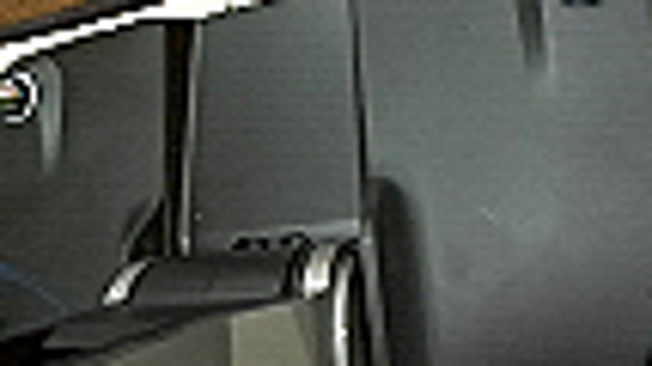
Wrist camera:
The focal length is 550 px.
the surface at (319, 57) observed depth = 0.493 metres.
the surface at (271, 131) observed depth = 0.497 metres.
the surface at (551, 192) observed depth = 0.386 metres.
